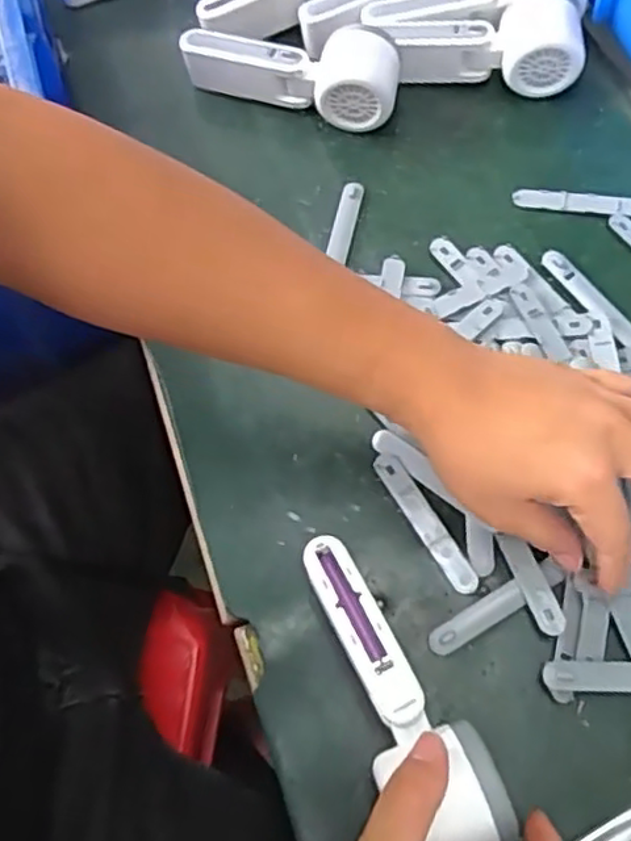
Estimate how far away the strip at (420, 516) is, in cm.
46.9
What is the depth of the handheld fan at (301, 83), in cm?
59.5
